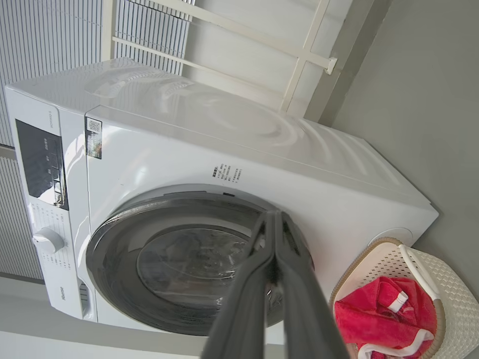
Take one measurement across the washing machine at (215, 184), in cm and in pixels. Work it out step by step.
Actual size ~ 86.2 cm
Edges: (31, 227), (372, 148)
Size in the image = sqrt((372 - 31)**2 + (227 - 148)**2) = 350 px
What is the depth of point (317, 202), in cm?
47.7
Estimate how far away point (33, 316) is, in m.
1.703
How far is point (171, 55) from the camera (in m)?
1.155
